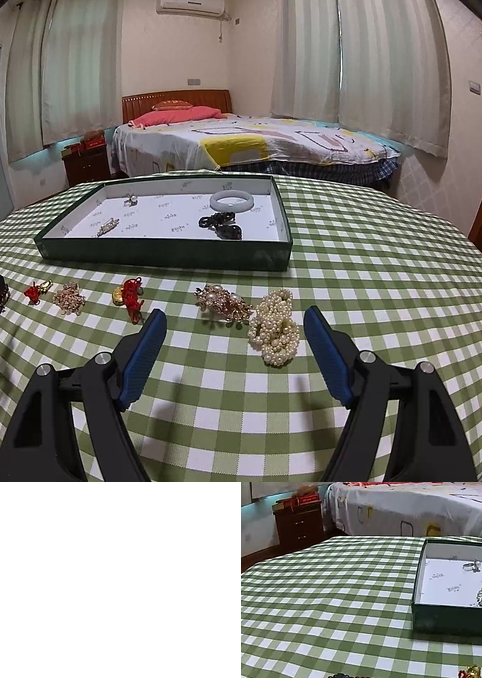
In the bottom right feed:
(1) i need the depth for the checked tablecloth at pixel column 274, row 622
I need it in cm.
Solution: roughly 27.1 cm
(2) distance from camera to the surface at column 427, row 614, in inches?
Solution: roughly 7.8 in
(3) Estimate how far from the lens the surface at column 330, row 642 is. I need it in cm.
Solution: roughly 22.1 cm
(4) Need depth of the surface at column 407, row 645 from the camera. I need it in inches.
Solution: roughly 7.9 in
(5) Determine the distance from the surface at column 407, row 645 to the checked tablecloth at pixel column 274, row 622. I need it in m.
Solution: roughly 0.173 m
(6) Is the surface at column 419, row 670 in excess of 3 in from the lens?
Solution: yes
